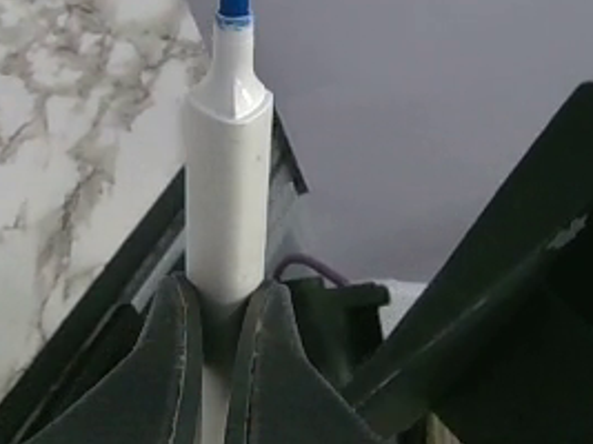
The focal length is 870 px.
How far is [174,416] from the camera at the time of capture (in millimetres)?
88

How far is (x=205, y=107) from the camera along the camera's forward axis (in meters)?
0.118

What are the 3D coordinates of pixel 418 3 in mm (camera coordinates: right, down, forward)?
(99, -178, 704)

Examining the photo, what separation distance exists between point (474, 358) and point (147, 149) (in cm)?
40.5

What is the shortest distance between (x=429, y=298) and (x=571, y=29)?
55.0cm

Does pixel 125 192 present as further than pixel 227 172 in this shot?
Yes

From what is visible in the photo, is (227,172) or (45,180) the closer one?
(227,172)

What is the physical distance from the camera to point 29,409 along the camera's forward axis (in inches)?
17.36

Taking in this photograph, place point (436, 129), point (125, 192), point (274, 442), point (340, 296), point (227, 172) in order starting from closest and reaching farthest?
point (274, 442)
point (227, 172)
point (340, 296)
point (125, 192)
point (436, 129)

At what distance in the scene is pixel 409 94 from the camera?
2.455ft

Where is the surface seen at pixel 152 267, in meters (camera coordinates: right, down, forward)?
(-0.095, 0.030, 0.572)

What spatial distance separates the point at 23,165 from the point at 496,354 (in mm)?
325

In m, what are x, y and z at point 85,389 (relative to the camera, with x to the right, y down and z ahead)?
(-0.117, 0.092, 0.480)

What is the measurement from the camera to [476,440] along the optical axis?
0.221m

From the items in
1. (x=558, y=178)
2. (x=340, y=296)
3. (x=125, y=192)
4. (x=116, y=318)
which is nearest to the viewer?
(x=558, y=178)

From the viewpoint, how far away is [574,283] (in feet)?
0.714

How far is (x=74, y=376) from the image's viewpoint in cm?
48.0

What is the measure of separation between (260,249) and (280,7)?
0.624 metres

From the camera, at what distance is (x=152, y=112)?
1.992 ft

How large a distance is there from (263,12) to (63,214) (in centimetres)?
31.4

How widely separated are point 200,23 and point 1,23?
0.296 m

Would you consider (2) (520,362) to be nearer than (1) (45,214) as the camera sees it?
Yes

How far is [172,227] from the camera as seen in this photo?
0.605 metres
